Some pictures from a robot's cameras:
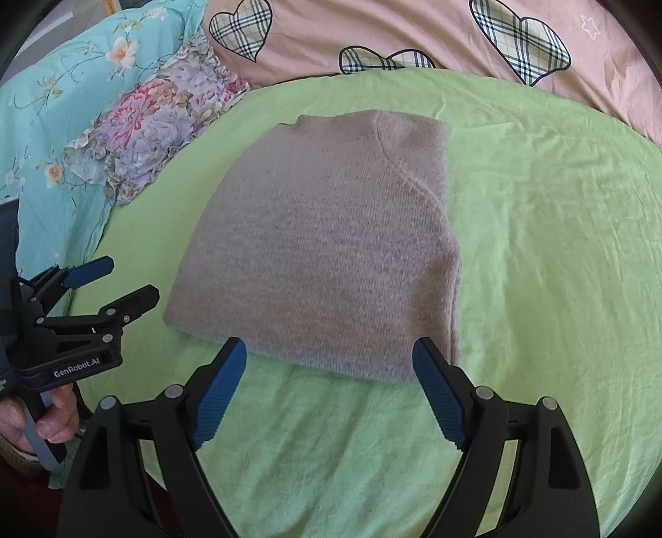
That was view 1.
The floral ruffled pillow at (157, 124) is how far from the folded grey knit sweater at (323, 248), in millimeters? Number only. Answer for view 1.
543
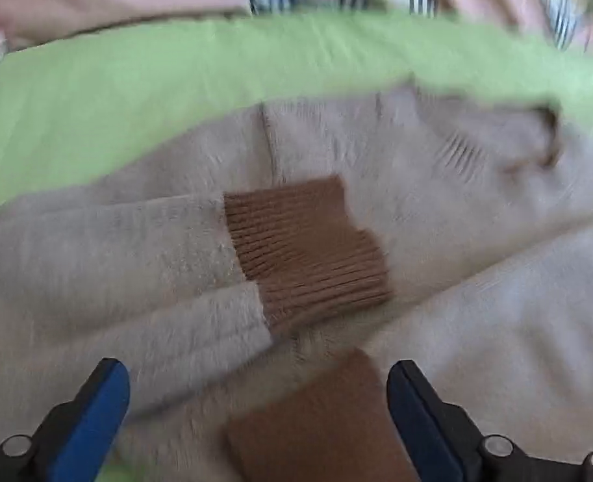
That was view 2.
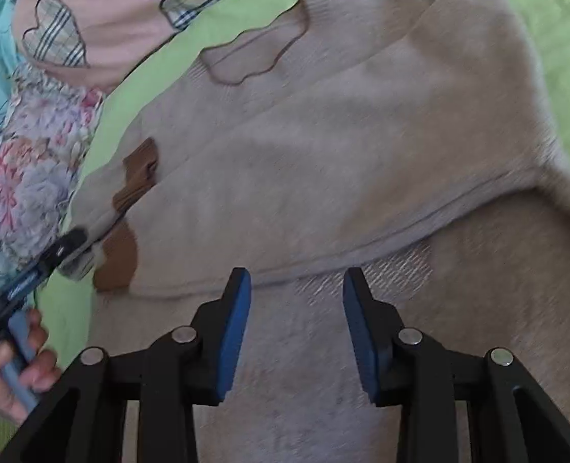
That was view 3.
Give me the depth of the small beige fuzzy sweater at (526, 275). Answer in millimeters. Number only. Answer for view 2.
215
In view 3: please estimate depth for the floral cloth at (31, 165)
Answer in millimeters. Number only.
472
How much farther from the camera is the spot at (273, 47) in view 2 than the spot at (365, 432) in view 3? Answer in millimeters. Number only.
181
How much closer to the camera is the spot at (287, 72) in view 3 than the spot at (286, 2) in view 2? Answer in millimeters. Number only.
93
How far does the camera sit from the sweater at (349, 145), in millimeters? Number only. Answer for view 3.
193
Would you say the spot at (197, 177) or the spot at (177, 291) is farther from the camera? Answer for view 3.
spot at (197, 177)
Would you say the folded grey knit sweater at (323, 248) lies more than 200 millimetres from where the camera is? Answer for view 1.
No.
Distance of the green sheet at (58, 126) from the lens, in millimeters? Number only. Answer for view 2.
245
